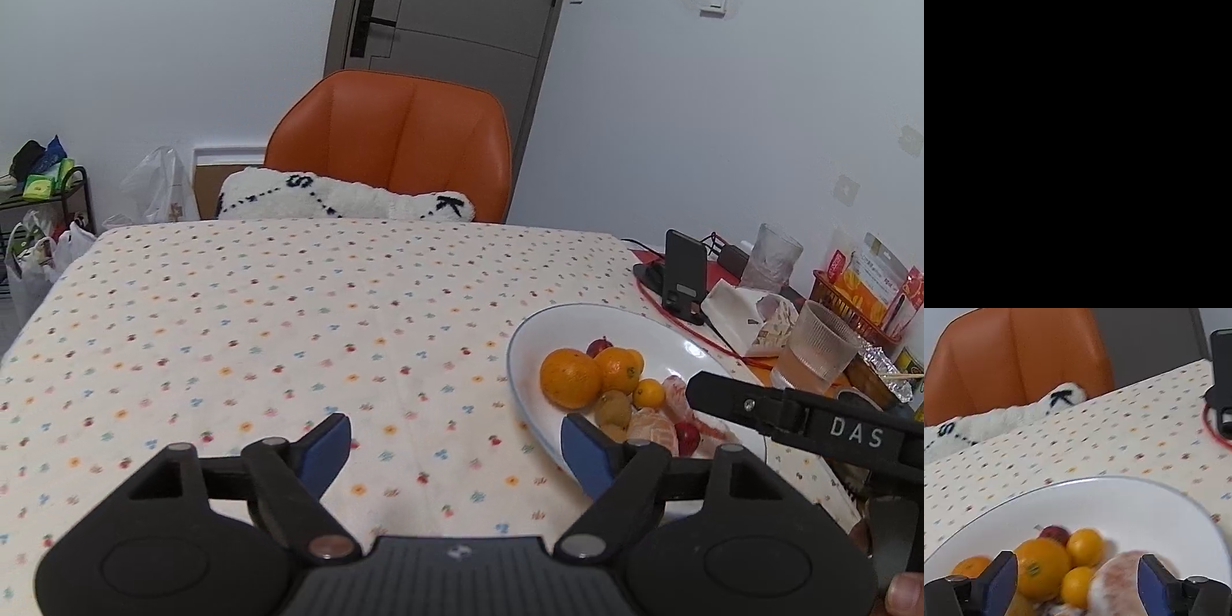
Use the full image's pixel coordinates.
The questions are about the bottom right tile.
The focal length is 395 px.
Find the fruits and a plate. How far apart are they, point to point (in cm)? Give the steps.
Fruits: at (1059, 577), depth: about 22.9 cm
Plate: at (1064, 495), depth: about 28.4 cm
Difference across the image: about 4.5 cm
Depth difference = 28.4 - 22.9 = 5.5 cm
Straight-line distance = sqrt(difference across the image^2 + depth difference^2) = sqrt(4.5^2 + 5.5^2) = 7.1 cm
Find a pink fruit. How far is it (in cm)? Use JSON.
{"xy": [1122, 604], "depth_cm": 18.1}
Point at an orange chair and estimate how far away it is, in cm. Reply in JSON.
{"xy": [1017, 350], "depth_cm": 82.3}
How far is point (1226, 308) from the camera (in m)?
1.368
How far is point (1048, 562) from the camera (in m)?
0.230
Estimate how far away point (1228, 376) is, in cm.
34.5
